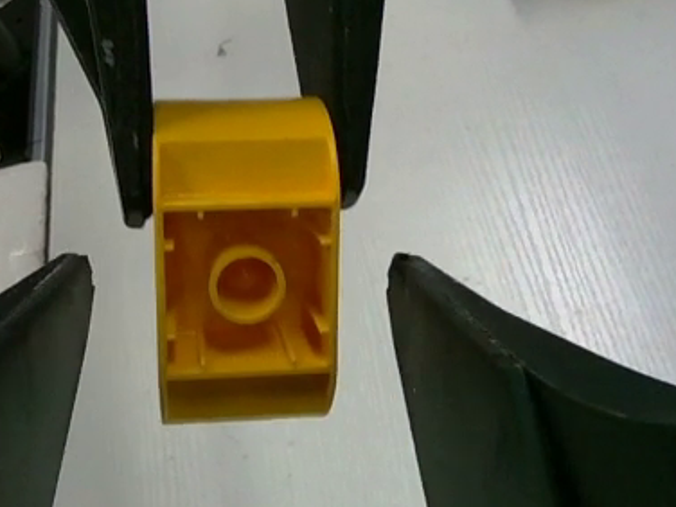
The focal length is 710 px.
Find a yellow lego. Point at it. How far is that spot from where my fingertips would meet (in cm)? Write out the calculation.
Where the fingertips would meet: at (236, 269), depth: about 14.9 cm
Yellow lego: at (245, 168), depth: about 12.0 cm
Ahead = object depth - fingertip depth = 12.0 - 14.9 = -2.9 cm
Right of the fingertips: about 0.1 cm
Down from the fingertips: about -2.1 cm
Distance = sqrt(ahead^2 + right^2 + down^2) = sqrt((-2.9)^2 + 0.1^2 + (-2.1)^2) = 3.6 cm
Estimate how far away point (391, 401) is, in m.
0.379
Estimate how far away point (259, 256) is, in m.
0.121
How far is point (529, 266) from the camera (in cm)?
39.8
